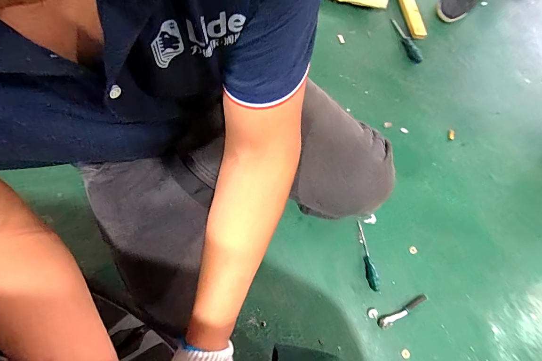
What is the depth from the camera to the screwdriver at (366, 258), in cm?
81.6
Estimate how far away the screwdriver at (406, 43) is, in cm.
100.8
